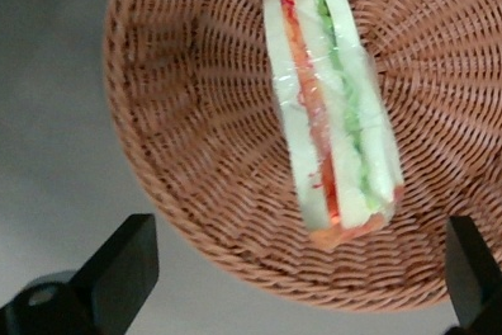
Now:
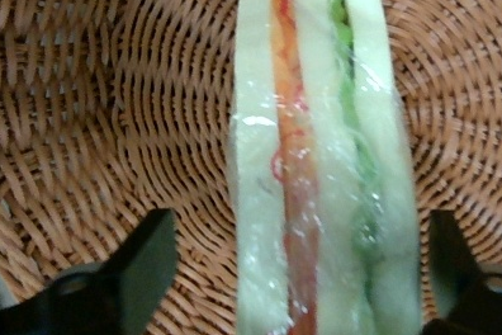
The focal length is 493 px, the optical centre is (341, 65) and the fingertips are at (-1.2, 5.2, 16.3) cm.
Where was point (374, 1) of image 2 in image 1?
out of view
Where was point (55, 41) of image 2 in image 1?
[160, 65]
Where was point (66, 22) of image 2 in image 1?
[164, 52]
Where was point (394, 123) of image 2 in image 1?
[362, 64]
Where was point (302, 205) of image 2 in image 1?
[317, 113]
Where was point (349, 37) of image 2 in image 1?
[330, 22]
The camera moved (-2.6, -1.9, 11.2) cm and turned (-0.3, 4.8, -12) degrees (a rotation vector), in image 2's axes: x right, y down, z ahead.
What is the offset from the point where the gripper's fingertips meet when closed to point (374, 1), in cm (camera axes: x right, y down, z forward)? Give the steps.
In image 1: out of view, so can't triangulate
Estimated depth ~ 17.0 cm
Right of the camera = (x - centre x) * depth / focal length = (374 - 341) * 17.0 / 493 = 1.1 cm
Down from the camera = (y - centre y) * depth / focal length = (1 - 65) * 17.0 / 493 = -2.2 cm
From the fingertips = (right, down, depth) - fingertips = (1.1, -2.2, 17.0) - (-1.2, 5.2, 16.3) = (2.3, -7.4, 0.7) cm
Between the fingers? no
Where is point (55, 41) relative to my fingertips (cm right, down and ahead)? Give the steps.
In image 1: (160, 65)
Lens distortion: small
With the camera's turn undone = (160, 65) rotated by (0.3, -4.8, 12) degrees = (116, 19)
Disparity in x = 116 - 55 = 61 px
Pixels from centre = 116 - 341 = -225 px
Depth = (focal length * move right - pixels from centre * move ahead) / disparity = (493 * (-2.6) - (-225) * 11.2) / 61 = (-1281.8 - (-2520)) / 61 = 1238.2 / 61 = 20.3 cm
Right of the camera = (x - centre x) * depth / focal length = (55 - 341) * 20.3 / 493 = -11.8 cm
Down from the camera = (y - centre y) * depth / focal length = (41 - 65) * 20.3 / 493 = -1.0 cm
From the fingertips = (right, down, depth) - fingertips = (-11.8, -1.0, 20.3) - (-1.2, 5.2, 16.3) = (-10.6, -6.2, 4.0) cm
Between the fingers? no
